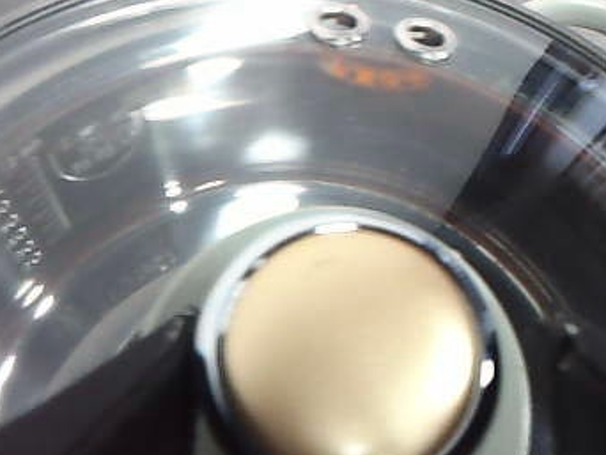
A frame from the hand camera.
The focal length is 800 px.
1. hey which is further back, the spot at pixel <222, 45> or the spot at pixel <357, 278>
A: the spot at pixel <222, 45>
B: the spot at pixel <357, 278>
A
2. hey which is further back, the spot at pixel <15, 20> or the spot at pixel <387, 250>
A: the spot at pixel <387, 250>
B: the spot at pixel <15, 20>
B
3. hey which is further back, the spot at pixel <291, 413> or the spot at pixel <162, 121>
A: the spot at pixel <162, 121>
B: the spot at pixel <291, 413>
A
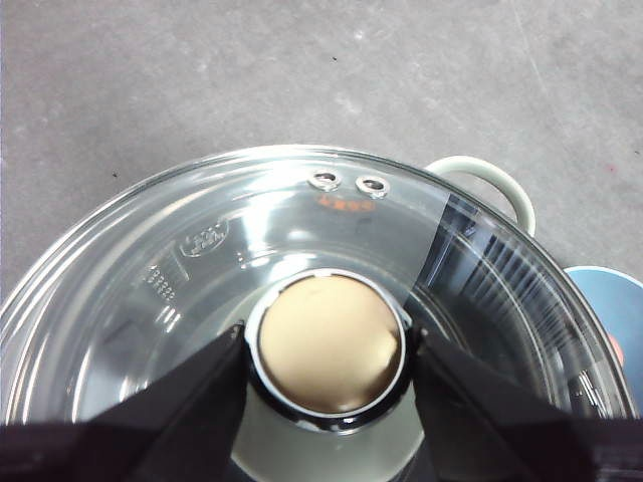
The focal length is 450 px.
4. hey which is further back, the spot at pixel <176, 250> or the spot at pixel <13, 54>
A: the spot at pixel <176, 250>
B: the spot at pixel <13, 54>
B
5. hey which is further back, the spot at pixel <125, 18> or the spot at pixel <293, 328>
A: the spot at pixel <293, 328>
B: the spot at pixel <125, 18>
B
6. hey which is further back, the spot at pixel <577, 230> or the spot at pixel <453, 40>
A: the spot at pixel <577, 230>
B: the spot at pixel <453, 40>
B
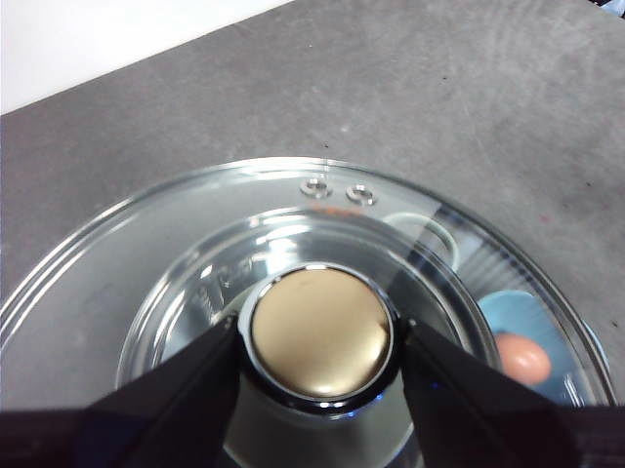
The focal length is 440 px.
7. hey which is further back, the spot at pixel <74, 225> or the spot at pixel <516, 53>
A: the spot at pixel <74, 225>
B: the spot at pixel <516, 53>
B
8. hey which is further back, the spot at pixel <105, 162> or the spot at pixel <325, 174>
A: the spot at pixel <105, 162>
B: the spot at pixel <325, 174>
A
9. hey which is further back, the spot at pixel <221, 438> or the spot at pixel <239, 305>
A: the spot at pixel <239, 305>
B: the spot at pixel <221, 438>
A
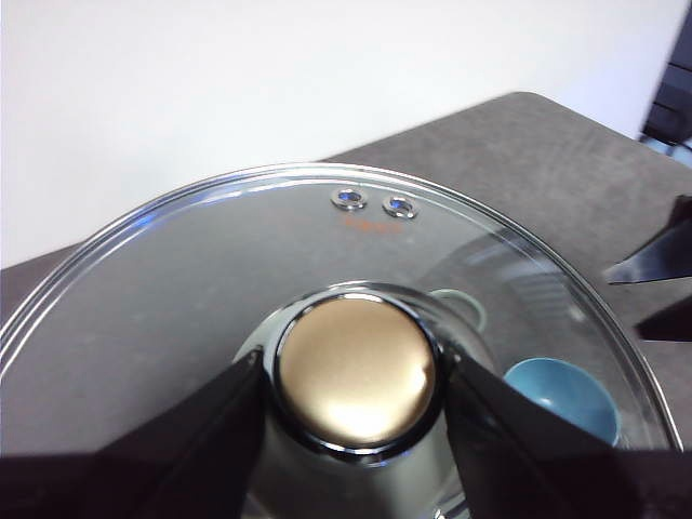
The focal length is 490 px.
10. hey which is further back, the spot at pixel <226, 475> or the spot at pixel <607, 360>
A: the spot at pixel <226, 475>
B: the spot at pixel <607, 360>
B
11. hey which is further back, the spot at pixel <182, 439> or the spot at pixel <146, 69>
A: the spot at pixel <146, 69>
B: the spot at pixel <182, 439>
A
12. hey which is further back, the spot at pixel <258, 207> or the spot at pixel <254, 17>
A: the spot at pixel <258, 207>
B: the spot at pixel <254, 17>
B
